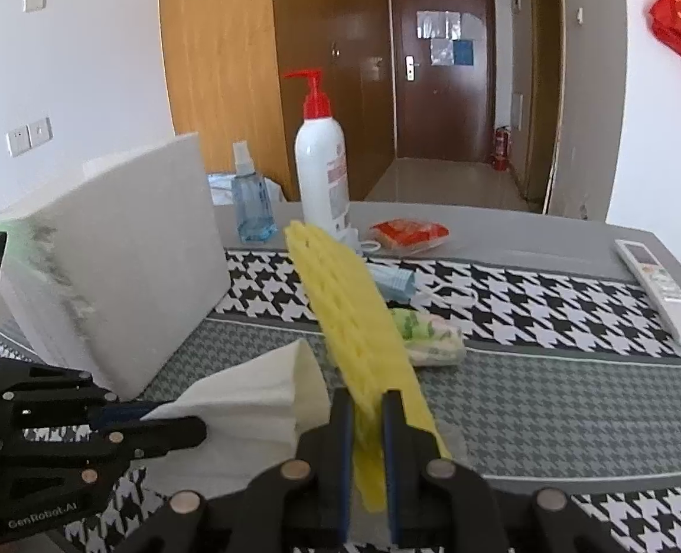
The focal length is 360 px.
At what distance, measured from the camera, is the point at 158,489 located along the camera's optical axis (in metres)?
0.172

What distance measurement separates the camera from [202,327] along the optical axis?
30.7cm

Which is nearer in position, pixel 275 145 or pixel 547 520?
pixel 547 520

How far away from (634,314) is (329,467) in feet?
1.094

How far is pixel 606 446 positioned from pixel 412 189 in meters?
2.810

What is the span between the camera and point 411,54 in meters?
3.111

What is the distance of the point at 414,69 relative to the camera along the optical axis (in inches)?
125.68

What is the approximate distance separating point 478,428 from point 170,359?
241mm

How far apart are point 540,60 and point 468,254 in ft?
8.159

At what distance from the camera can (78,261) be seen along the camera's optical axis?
184 mm

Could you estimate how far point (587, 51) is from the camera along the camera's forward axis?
105.1 cm

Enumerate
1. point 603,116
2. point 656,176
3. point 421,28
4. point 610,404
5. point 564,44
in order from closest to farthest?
point 610,404, point 656,176, point 603,116, point 564,44, point 421,28

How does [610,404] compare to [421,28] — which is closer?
[610,404]

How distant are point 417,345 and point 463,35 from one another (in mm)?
3753

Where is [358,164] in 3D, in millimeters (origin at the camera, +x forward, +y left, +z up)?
(2449, -120, 781)

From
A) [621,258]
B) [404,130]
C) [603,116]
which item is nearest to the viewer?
[621,258]

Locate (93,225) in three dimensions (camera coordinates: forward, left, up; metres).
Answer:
(0.193, 0.160, 0.036)

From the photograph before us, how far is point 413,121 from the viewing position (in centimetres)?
348.9

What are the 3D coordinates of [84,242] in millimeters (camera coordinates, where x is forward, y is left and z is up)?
(188, 163, 25)

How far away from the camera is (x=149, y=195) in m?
0.237

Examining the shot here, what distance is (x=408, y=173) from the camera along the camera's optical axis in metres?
3.218

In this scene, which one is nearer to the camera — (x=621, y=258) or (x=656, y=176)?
(x=621, y=258)

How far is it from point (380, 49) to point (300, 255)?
3.316 m
